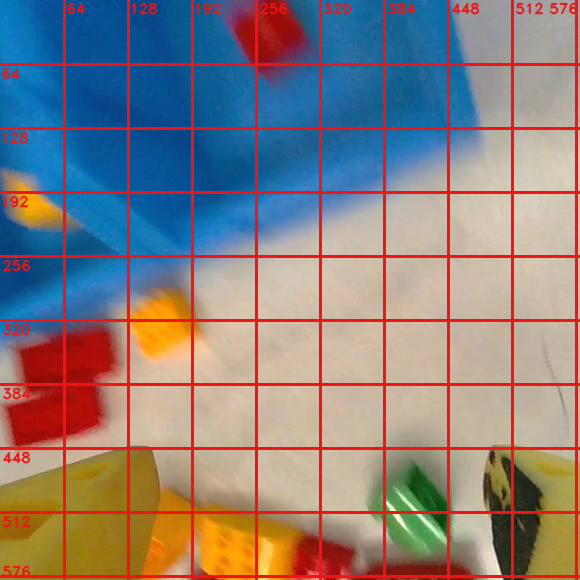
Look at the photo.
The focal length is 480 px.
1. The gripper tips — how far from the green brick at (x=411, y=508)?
That's about 5.9 inches.
